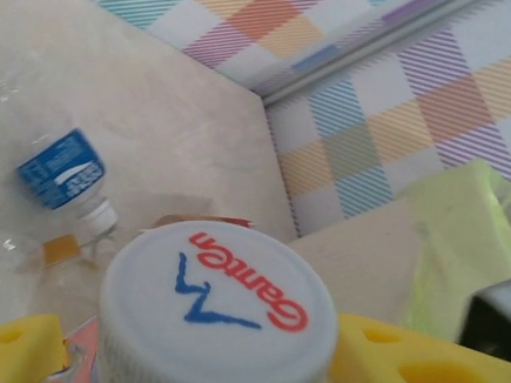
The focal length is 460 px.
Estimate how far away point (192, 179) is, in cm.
61.4
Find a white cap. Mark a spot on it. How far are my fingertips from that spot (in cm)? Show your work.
Where the fingertips would meet: pixel (191, 339), depth ≈ 9.3 cm
White cap: pixel (219, 322), depth ≈ 6.7 cm
Forward = object depth - fingertip depth = 6.7 - 9.3 = -2.6 cm
Right of the fingertips ≈ 0.4 cm
Down from the fingertips ≈ -1.2 cm
Total distance = √(forward² + right² + down²) = √((-2.6)² + 0.4² + (-1.2)²) = 2.9 cm
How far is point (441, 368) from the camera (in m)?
0.070
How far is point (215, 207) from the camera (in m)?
0.634
